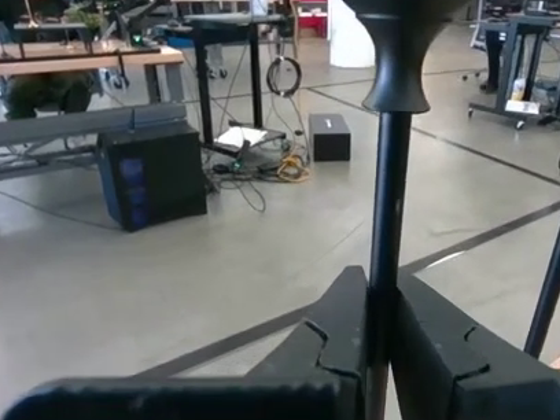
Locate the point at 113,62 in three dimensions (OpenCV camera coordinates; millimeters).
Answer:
(-841, -753, 2377)

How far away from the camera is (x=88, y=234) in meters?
2.411

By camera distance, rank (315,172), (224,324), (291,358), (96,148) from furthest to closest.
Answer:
(315,172) > (96,148) > (224,324) > (291,358)

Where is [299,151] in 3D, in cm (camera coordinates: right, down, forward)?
(15.7, -43.5, 333.3)

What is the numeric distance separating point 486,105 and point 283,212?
287.1 cm

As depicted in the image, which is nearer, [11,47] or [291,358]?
[291,358]

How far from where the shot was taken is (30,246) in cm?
232.3

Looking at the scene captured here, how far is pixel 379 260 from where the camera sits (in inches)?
3.53

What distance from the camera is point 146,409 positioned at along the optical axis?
38mm

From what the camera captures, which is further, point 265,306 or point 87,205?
point 87,205

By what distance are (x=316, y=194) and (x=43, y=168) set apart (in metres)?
1.501

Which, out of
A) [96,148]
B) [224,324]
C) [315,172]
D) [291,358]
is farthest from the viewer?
[315,172]

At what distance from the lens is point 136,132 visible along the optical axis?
2.324 meters

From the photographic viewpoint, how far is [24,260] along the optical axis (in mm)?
2228

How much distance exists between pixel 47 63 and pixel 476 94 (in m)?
4.071

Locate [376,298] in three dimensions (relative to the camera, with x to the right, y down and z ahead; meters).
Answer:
(0.020, 0.019, 0.092)

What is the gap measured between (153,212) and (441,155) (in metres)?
2.067

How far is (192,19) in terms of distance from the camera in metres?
2.880

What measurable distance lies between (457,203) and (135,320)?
184.3 centimetres

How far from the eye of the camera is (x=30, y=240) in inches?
93.49

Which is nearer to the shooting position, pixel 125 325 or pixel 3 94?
pixel 125 325

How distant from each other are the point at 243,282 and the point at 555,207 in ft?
6.185

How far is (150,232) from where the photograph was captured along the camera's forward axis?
2.406m
